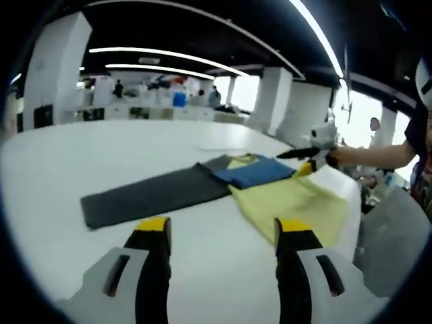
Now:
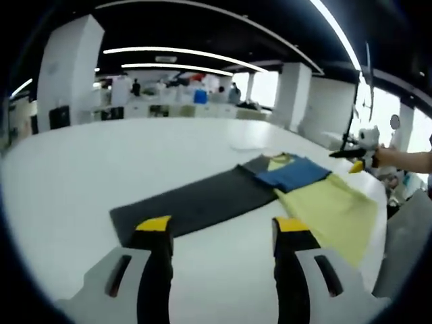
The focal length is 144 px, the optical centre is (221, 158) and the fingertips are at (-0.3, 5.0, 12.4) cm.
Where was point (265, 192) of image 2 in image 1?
[220, 188]
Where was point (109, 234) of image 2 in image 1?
[78, 223]
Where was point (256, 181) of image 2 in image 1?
[213, 178]
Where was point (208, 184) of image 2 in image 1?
[166, 179]
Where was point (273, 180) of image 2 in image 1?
[230, 177]
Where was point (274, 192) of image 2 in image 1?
[227, 188]
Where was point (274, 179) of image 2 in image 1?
[231, 176]
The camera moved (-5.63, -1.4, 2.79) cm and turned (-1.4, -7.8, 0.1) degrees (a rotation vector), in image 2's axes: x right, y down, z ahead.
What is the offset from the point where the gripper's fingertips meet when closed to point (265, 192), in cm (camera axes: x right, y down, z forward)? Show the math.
Match in image 1: (220, 188)
Lens distortion: too large to triangulate
Estimated depth ≈ 29.9 cm
Right of the camera ≈ 9.7 cm
Down from the camera ≈ 7.4 cm
From the fingertips = (right, down, depth) - fingertips = (9.7, 7.4, 29.9) - (-0.3, 5.0, 12.4) = (10.0, 2.4, 17.5) cm
Is that point where the fingertips would close? no
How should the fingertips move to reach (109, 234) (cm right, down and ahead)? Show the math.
Match in image 1: (78, 223)
Lens distortion: too large to triangulate
Estimated depth ≈ 13.9 cm
Right of the camera ≈ -16.4 cm
Down from the camera ≈ 11.2 cm
From the fingertips = (right, down, depth) - fingertips = (-16.4, 11.2, 13.9) - (-0.3, 5.0, 12.4) = (-16.1, 6.2, 1.5) cm
Is that point where the fingertips would close? no
